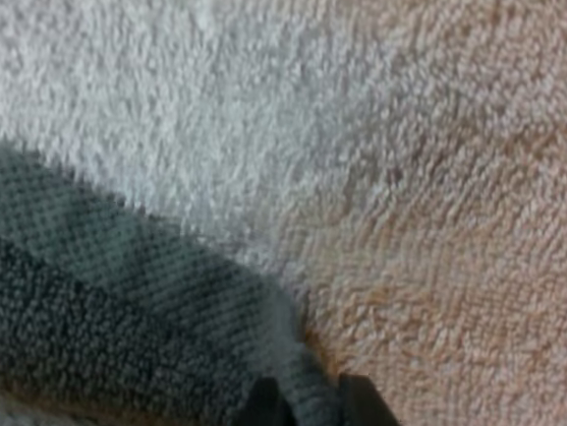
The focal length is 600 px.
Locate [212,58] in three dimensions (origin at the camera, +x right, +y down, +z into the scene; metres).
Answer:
(-0.014, -0.031, 0.122)

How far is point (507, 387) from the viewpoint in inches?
5.46

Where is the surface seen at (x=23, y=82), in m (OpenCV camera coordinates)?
(-0.053, -0.027, 0.123)

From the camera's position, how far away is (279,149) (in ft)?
0.414

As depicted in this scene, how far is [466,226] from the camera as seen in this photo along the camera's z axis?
130 millimetres

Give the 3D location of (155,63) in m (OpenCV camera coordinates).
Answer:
(-0.026, -0.030, 0.122)

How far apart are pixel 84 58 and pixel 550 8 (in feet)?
0.306

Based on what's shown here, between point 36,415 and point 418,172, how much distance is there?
10.1 cm

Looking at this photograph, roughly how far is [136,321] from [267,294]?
0.097 ft

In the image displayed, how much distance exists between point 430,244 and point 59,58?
0.087 meters

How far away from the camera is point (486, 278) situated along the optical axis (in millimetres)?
133

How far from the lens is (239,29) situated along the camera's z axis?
0.396ft

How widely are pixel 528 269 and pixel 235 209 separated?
0.215 ft

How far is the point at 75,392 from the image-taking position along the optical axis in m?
0.134

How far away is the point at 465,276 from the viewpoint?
0.133 m

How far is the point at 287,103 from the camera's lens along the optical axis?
0.124 m

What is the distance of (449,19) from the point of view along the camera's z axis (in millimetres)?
120

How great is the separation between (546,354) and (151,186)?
0.316 feet
